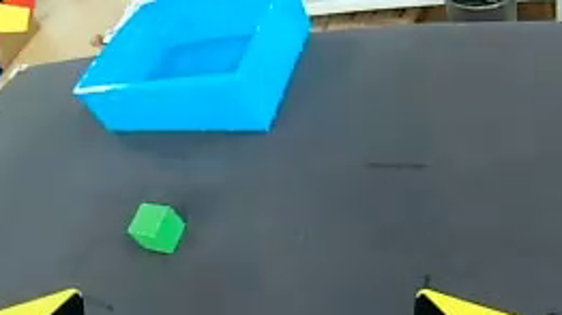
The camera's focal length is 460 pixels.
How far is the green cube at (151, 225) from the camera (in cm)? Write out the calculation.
True size: about 4.5 cm
Opposite edges: (132, 219), (183, 236)
Size in the image = sqrt((183 - 132)^2 + (236 - 219)^2) = 54 px
Distance from the camera = focal length * true size / size in the image = 460 * 4.5 / 54 = 38.3 cm
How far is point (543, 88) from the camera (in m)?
0.328
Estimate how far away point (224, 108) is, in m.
0.410
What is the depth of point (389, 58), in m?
0.426
